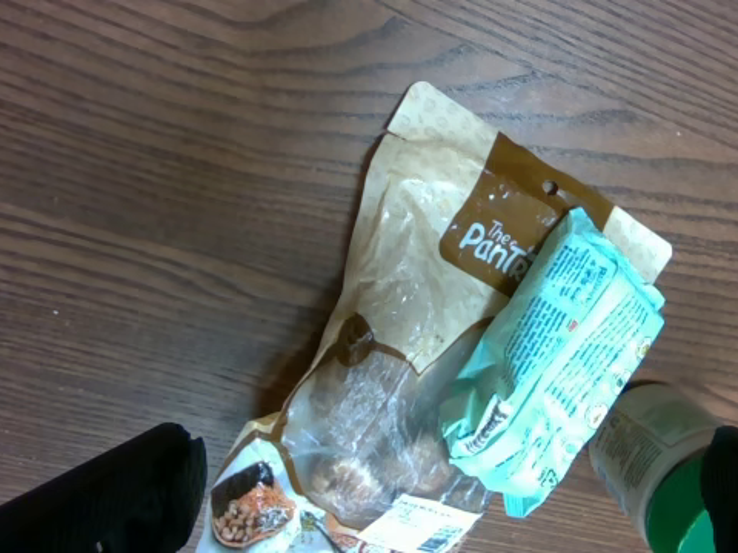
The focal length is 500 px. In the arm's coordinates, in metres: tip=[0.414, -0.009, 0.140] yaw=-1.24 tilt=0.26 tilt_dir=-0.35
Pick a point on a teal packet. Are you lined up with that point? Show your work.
Teal packet: pixel (551, 366)
Spot straight below the gripper: (386, 288)
Error right in the image ~ 0.069 m
Error up in the image ~ -0.034 m
Image right, in the arm's axes = (cos(yaw), sin(yaw)) = (cos(-1.24), sin(-1.24)) = (0.325, -0.946)
Image up, in the arm's axes = (-sin(yaw), cos(yaw)) = (0.946, 0.325)
Move = error right * image right + error up * image up = 0.069 * (0.325, -0.946) + (-0.034) * (0.946, 0.325) = (-0.010, -0.076) m
Goal = tip + move = (0.414, -0.009) + (-0.010, -0.076) = (0.404, -0.085) m
Distance to move = sqrt((-0.010)**2 + (-0.076)**2) = 0.077 m
Lined up (within 0.02 m)? 0.077 >= 0.02, so no
